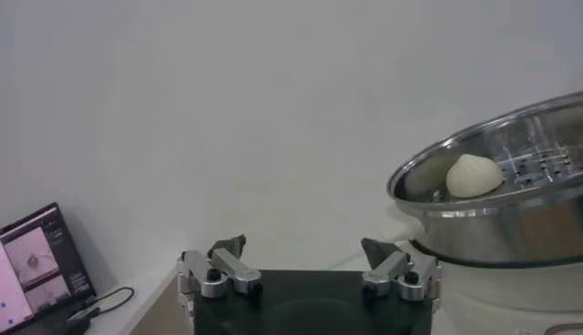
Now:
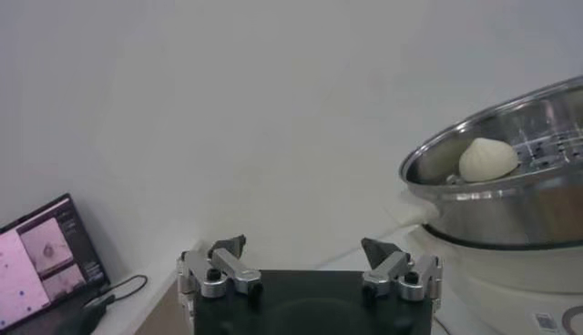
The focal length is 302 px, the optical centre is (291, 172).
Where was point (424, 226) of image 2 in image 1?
[410, 241]
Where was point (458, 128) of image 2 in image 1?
[444, 145]
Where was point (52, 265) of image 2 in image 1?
[36, 276]
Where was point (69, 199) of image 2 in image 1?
[57, 208]
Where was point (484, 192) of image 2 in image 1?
[468, 210]
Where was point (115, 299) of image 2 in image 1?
[100, 311]
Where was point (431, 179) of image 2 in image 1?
[418, 195]
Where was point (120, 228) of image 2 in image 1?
[108, 239]
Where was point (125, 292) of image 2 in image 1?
[110, 305]
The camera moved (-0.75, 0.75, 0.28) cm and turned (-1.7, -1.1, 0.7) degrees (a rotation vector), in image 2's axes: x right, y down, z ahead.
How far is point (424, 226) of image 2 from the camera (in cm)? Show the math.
Same point in image 1: (410, 241)
Lens distortion: small
Without the rotation = (410, 241) rotated by (1.7, 1.1, -0.7) degrees = (417, 231)
Shift in x = 417 - 424 = -7 px, too small to triangulate
Depth ≈ 40.4 cm
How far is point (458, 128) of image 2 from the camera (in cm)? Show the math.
Same point in image 1: (444, 145)
Lens distortion: small
Without the rotation = (444, 145) rotated by (1.7, 1.1, -0.7) degrees = (451, 134)
Shift in x = 451 - 458 = -7 px, too small to triangulate
Depth ≈ 48.6 cm
